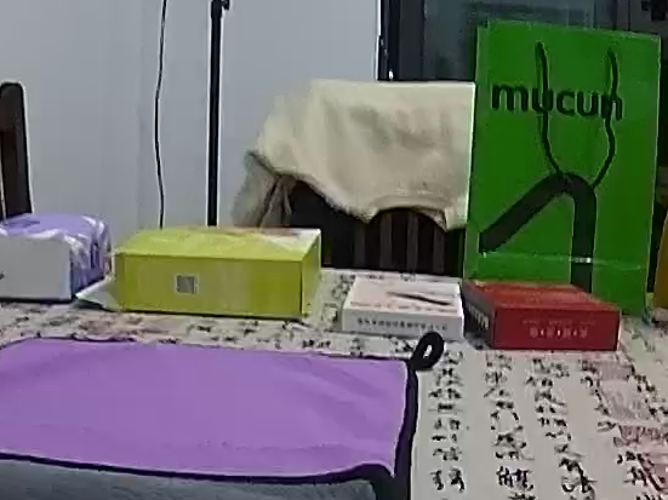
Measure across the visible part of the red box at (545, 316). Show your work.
Actual size ≈ 12.6 cm
Opposite edges: (466, 314), (619, 319)
Size in the image = √((619 − 466)² + (319 − 314)²) = 153 px
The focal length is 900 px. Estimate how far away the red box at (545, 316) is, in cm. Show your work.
Distance = focal length × actual size ÷ size in the image = 900 × 12.6 ÷ 153 = 74.1 cm
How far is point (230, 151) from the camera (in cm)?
223.1
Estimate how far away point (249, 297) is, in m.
0.77
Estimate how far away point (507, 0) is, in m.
2.25
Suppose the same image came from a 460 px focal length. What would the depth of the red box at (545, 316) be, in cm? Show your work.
Distance = focal length × actual size ÷ size in the image = 460 × 12.6 ÷ 153 = 37.9 cm
